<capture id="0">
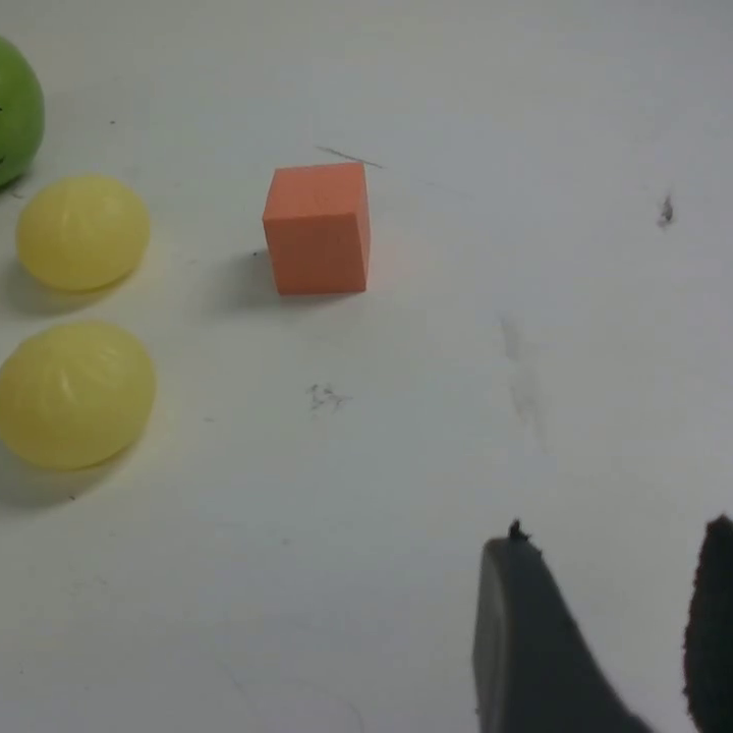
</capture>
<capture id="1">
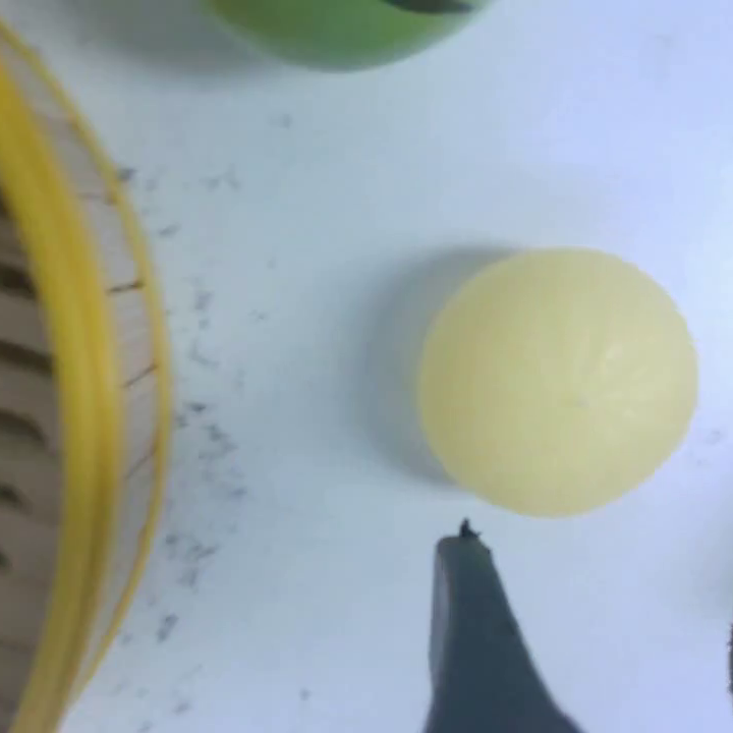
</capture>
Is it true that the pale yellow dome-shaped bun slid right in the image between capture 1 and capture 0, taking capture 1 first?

No.

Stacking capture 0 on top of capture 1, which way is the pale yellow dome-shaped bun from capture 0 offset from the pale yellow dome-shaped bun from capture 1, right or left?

Left.

